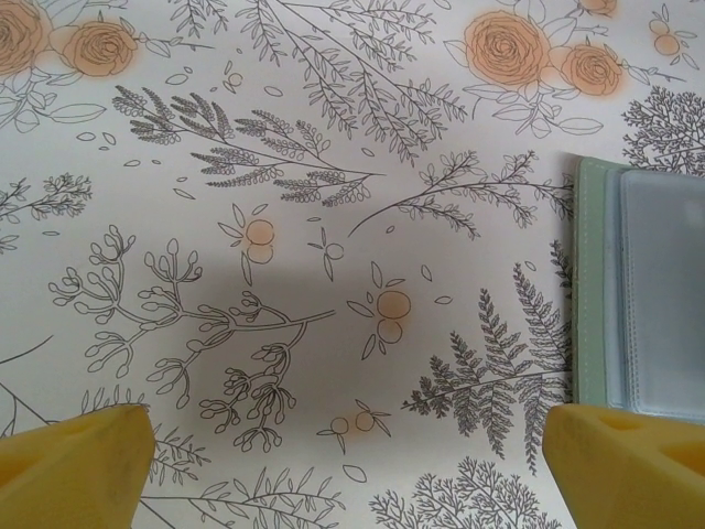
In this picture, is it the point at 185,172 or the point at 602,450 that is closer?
the point at 602,450

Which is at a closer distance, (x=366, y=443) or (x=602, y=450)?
(x=602, y=450)

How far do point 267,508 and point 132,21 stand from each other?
0.657 ft

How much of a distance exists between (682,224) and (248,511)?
0.194m

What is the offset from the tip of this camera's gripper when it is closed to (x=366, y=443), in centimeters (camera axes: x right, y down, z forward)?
(0.2, 2.9, 5.8)

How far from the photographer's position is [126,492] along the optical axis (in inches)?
3.34

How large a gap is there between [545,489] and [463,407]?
4.1cm

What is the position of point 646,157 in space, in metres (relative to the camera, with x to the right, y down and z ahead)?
(0.128, -0.048, 0.188)

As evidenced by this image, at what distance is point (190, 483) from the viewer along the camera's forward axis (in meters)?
0.144

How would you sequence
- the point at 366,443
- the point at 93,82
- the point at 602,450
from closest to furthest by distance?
the point at 602,450 → the point at 366,443 → the point at 93,82

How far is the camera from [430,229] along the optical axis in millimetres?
171

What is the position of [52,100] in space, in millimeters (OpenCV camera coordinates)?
(-121, -66, 169)

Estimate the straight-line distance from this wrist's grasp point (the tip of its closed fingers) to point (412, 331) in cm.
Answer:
7.1

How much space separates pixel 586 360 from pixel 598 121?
0.350 ft

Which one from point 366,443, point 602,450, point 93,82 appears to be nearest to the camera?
point 602,450

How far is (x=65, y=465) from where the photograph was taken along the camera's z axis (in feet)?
0.225

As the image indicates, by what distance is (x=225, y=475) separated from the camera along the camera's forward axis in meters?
0.145

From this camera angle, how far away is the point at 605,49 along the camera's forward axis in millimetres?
199

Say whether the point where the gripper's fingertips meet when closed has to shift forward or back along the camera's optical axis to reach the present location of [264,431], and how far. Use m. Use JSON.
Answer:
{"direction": "forward", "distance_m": 0.056}

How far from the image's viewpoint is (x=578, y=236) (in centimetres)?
16.8

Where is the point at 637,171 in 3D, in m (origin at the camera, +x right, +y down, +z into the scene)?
(0.114, -0.038, 0.172)

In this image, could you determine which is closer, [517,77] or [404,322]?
[404,322]

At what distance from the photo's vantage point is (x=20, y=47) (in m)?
0.173

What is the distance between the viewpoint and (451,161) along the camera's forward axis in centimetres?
17.9

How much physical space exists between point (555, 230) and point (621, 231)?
0.078 ft

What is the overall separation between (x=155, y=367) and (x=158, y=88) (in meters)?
0.112

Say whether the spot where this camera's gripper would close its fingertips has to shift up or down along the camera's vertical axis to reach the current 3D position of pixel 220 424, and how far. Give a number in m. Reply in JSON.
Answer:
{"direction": "down", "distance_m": 0.021}
